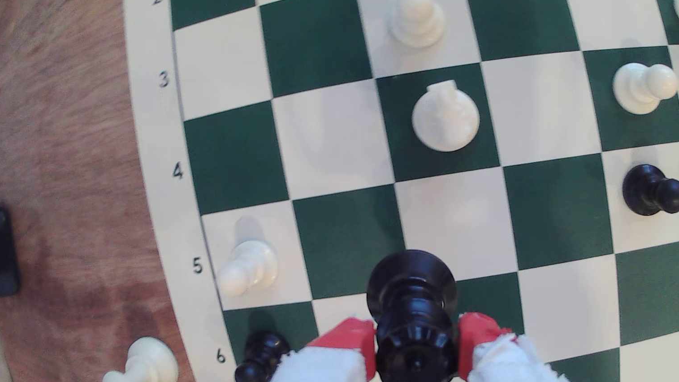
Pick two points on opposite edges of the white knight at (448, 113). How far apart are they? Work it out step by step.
Actual span ≈ 2.2 cm
Opposite edges: (421, 141), (467, 95)
Span in pixels = √((467 − 421)² + (141 − 95)²) = 65 px
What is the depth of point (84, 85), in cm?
18.7
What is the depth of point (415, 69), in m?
0.18
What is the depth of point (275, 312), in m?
0.20
